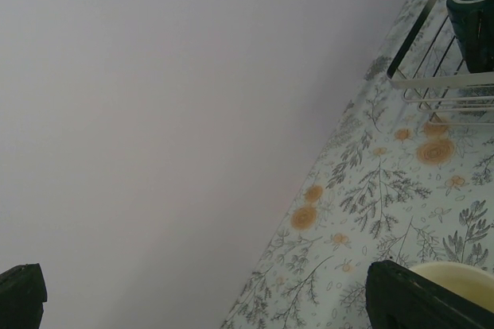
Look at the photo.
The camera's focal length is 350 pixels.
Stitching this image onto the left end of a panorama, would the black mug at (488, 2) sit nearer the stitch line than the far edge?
yes
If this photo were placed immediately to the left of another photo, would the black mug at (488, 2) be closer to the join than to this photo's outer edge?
yes
